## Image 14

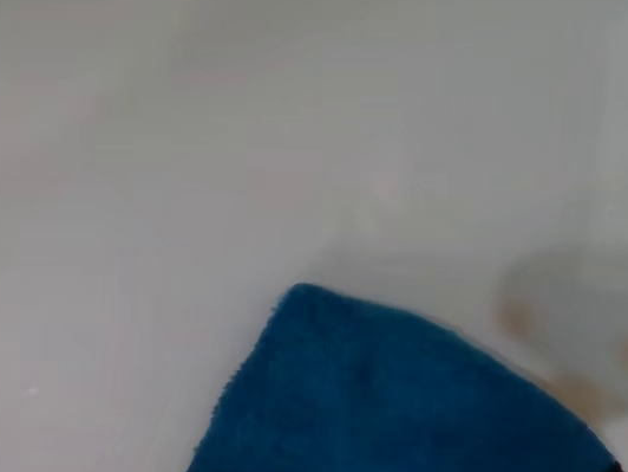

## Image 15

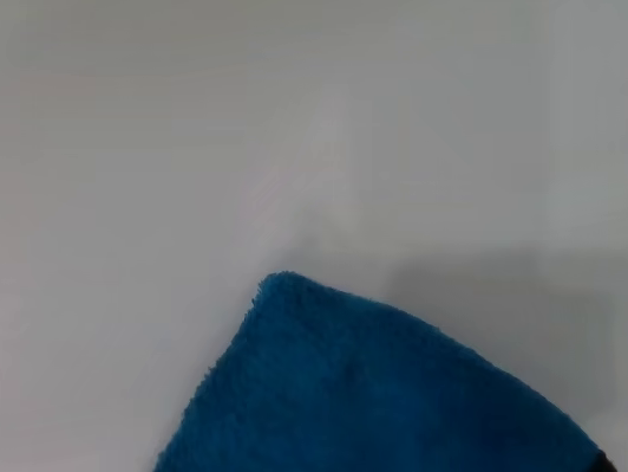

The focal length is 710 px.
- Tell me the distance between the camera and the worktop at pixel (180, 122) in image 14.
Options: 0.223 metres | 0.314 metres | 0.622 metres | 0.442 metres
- 0.223 metres
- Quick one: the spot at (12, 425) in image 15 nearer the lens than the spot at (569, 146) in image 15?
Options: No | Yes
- Yes
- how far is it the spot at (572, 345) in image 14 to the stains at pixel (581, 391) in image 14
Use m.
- 0.014 metres
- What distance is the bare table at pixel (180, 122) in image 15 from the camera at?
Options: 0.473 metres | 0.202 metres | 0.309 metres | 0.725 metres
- 0.202 metres
